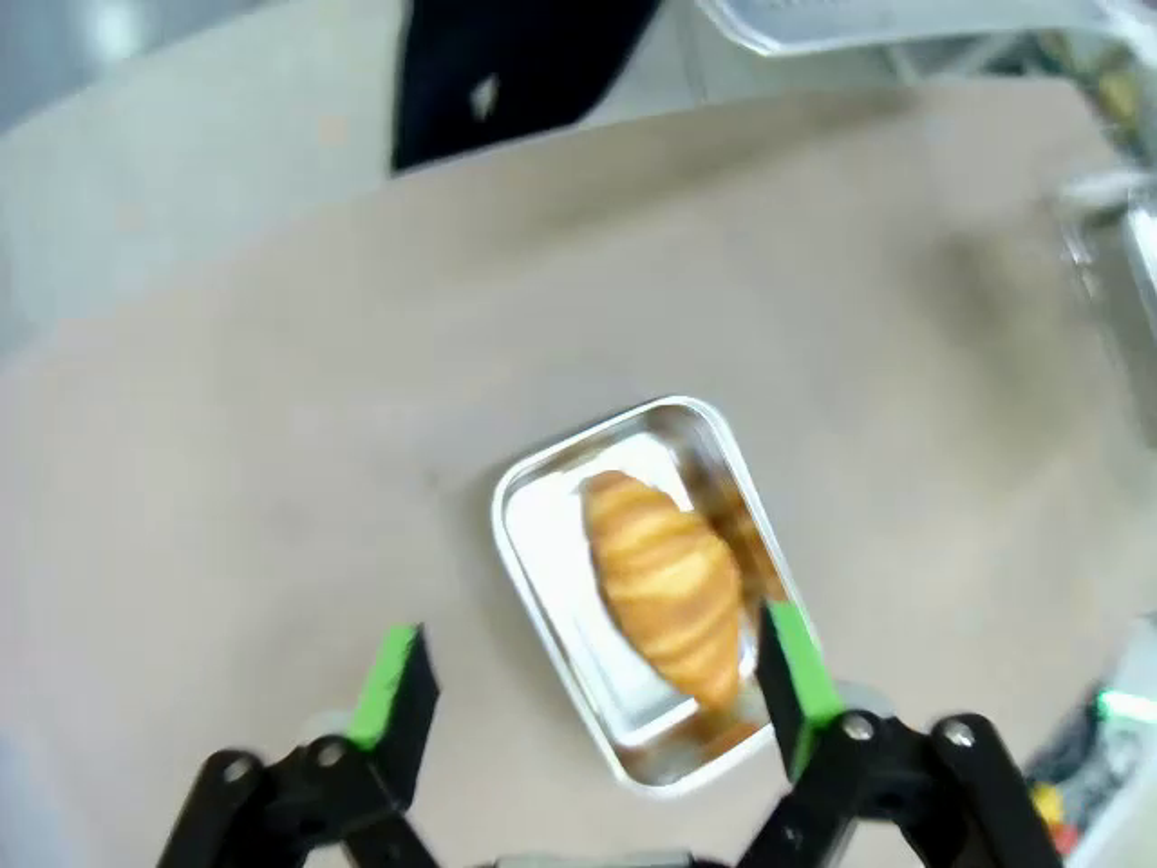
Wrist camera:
[request] the ridged golden-brown oval croissant how wide
[reply] 7.2 cm.
[request] Please report the distance between the lens and the ridged golden-brown oval croissant.
[reply] 32.7 cm.
[request] How far into the scene is the tray near (664, 745), counting from the camera?
[reply] 35.2 cm.
